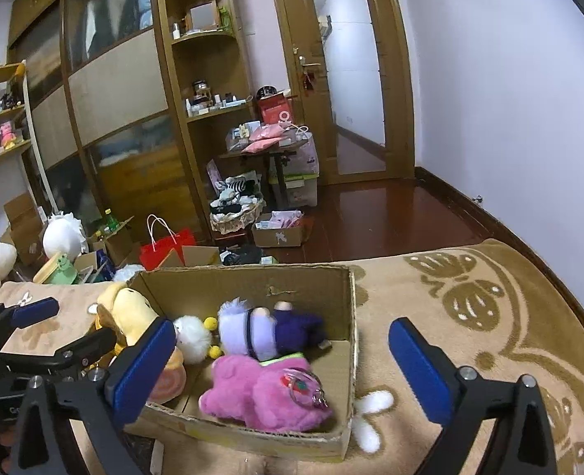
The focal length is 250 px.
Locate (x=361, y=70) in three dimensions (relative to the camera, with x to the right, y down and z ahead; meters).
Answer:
(0.513, -1.212, 1.512)

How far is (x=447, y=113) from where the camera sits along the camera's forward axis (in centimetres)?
127.7

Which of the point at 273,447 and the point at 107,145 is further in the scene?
the point at 107,145

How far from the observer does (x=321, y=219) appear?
4.901 feet

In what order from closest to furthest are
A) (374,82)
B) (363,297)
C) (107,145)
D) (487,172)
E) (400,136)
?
(363,297) < (487,172) < (107,145) < (374,82) < (400,136)

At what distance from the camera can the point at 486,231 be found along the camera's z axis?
1127 mm

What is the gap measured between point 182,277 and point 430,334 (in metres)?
0.281

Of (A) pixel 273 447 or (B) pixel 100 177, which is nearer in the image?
(A) pixel 273 447

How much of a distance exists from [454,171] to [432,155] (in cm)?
28.7

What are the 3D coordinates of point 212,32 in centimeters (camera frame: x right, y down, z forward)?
(-37.3, -100.9, 89.7)

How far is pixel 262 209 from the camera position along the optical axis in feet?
4.480

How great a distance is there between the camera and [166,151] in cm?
121.5

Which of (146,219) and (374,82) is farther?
(374,82)

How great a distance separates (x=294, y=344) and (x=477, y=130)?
1.493 meters

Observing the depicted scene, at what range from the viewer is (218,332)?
28.0 cm

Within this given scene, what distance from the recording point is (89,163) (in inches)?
44.42

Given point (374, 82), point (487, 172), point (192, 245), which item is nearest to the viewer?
point (192, 245)

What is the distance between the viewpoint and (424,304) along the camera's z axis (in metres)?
0.282

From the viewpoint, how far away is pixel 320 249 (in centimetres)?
123.7

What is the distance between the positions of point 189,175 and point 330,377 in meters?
1.221

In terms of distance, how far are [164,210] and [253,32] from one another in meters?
1.340

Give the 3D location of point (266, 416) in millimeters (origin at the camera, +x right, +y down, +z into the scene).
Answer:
(-17, 124, 144)

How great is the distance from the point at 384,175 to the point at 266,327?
1.933m
